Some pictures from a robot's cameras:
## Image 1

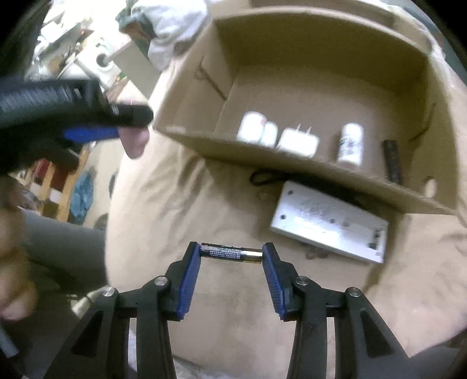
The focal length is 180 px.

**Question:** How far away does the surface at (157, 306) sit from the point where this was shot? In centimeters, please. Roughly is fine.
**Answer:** It's 6 cm away.

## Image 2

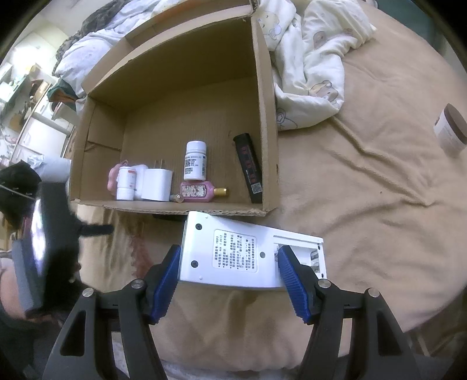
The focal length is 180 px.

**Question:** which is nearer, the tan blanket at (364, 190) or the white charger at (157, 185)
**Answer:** The tan blanket is closest.

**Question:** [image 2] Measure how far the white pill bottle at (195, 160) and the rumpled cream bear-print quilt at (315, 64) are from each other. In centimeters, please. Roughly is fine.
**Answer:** 23 cm or so.

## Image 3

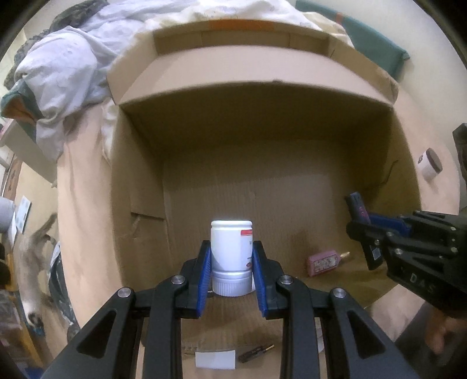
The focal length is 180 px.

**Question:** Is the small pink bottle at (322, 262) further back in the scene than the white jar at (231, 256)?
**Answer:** Yes

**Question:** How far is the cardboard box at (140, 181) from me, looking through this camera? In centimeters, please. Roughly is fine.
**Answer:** It's 14 cm away.

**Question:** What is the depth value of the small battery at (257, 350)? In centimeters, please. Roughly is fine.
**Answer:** It's roughly 15 cm from the lens.

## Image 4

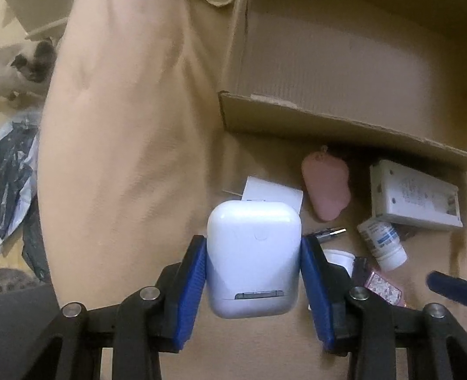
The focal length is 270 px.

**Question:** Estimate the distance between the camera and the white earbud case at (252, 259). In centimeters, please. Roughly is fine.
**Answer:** Roughly 11 cm from the viewpoint.

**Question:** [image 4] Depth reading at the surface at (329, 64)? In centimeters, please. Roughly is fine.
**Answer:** Roughly 23 cm from the viewpoint.

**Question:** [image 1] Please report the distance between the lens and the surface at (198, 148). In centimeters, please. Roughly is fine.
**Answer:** Its depth is about 19 cm.

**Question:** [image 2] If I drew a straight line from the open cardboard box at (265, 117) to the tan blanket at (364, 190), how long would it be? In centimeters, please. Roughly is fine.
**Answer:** 14 cm

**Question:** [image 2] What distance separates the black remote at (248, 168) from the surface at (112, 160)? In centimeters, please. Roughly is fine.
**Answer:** Estimated: 25 cm.

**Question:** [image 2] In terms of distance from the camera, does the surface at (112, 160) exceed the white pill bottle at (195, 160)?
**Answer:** Yes

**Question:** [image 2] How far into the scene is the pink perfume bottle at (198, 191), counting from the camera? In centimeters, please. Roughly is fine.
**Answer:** Its depth is about 21 cm.

